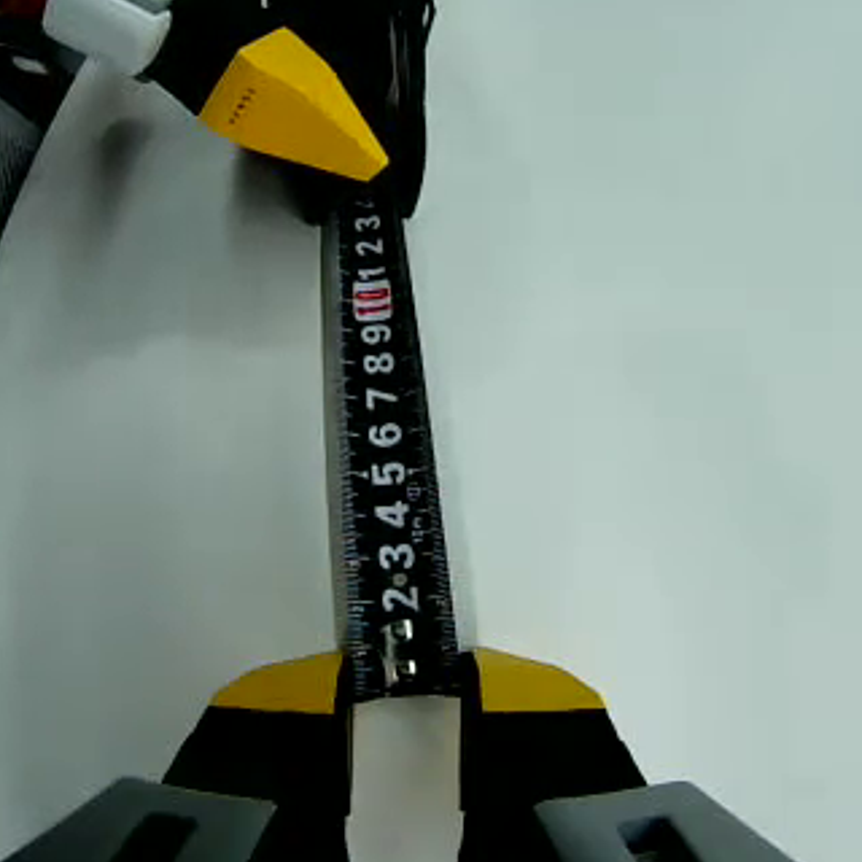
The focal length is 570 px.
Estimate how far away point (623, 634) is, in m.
0.128
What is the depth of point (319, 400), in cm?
15.9
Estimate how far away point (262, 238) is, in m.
0.186
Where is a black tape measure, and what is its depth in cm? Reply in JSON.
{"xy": [397, 607], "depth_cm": 11.1}
